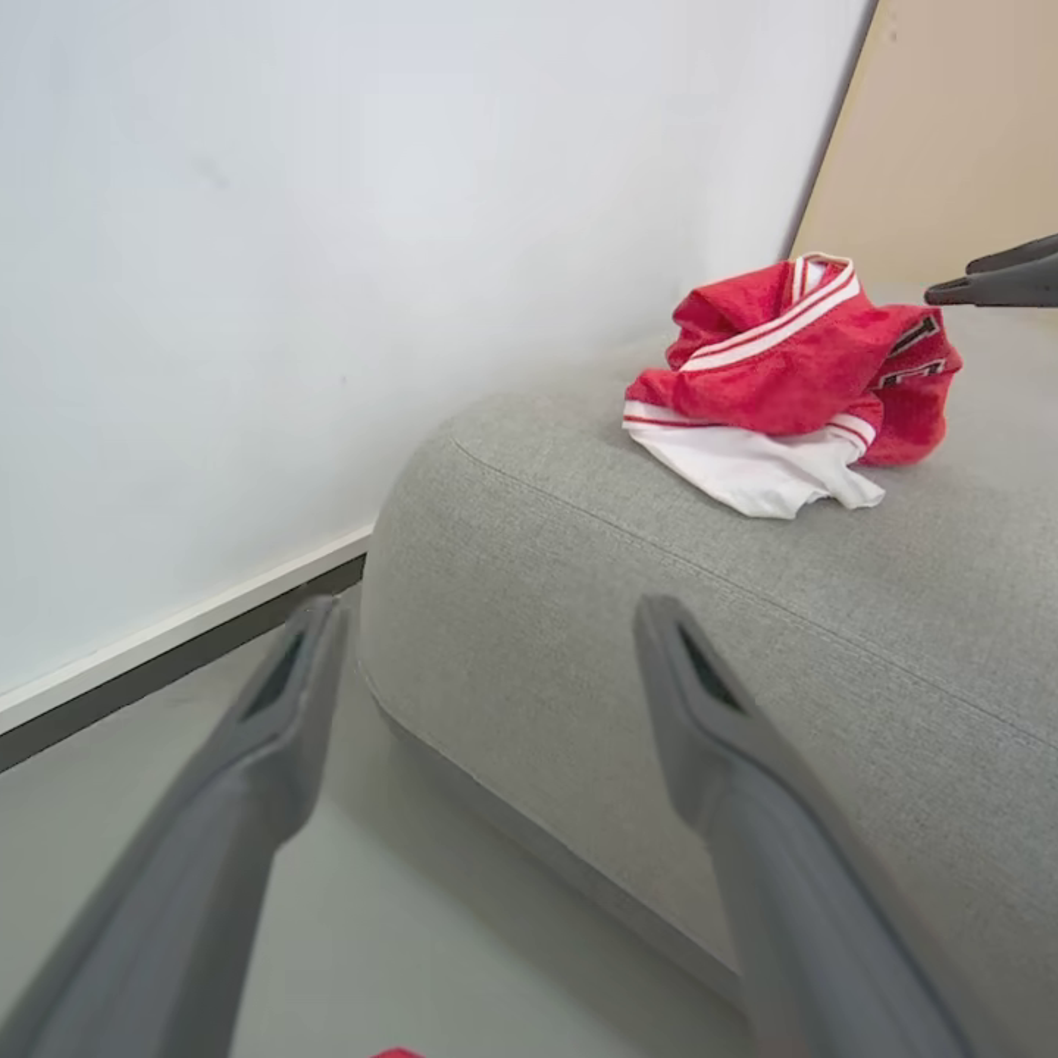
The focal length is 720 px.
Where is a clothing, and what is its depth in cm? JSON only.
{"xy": [797, 391], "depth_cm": 41.6}
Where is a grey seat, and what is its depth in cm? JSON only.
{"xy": [1005, 648], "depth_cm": 34.6}
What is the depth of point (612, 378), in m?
0.540
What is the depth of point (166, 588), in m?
0.650
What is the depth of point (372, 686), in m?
0.578
